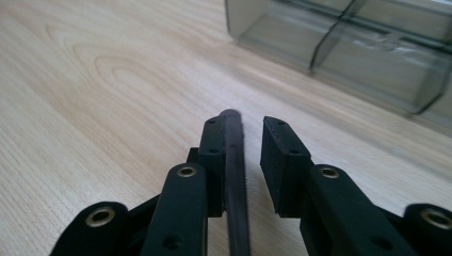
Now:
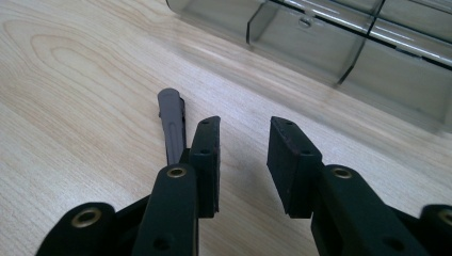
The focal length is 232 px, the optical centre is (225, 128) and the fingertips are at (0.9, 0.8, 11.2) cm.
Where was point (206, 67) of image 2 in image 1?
[264, 92]
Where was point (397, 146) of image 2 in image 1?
out of view
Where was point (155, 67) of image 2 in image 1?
[211, 90]
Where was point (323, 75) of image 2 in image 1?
[397, 103]
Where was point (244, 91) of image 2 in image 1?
[306, 117]
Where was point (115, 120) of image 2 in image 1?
[169, 139]
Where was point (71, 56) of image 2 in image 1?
[131, 76]
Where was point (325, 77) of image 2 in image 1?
[400, 106]
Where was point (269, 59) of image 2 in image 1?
[331, 86]
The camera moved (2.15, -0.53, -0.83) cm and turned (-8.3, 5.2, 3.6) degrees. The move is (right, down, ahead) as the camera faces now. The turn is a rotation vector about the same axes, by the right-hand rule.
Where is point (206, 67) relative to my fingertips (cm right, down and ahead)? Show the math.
In image 1: (264, 92)
Lens distortion: small
Without the rotation = (264, 92) rotated by (8.3, -5.2, -3.6) degrees = (240, 55)
Disparity in x = 240 - 206 = 34 px
Pixels from centre = 240 - 225 = 15 px
Depth = (focal length × move right - pixels from centre × move ahead) / disparity = (232 × 2.15 - 15 × (-0.83)) / 34 = (498.8 - (-12.45)) / 34 = 511.25 / 34 = 15.0 cm
Right of the camera = (x - centre x) × depth / focal length = (206 - 225) × 15.0 / 232 = -1.2 cm
Down from the camera = (y - centre y) × depth / focal length = (67 - 128) × 15.0 / 232 = -3.9 cm
From the fingertips = (right, down, depth) - fingertips = (-1.2, -3.9, 15.0) - (0.9, 0.8, 11.2) = (-2.1, -4.7, 3.8) cm
Would closing now pinch that exact spot? no
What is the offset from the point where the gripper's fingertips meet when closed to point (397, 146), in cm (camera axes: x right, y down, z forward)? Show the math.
In image 1: out of view, so can't triangulate
Depth by eye ≈ 12.5 cm
Right of the camera = (x - centre x) × depth / focal length = (397 - 225) × 12.5 / 232 = 9.3 cm
Down from the camera = (y - centre y) × depth / focal length = (146 - 128) × 12.5 / 232 = 1.0 cm
From the fingertips = (right, down, depth) - fingertips = (9.3, 1.0, 12.5) - (0.9, 0.8, 11.2) = (8.4, 0.2, 1.3) cm
Would closing now pinch that exact spot? no
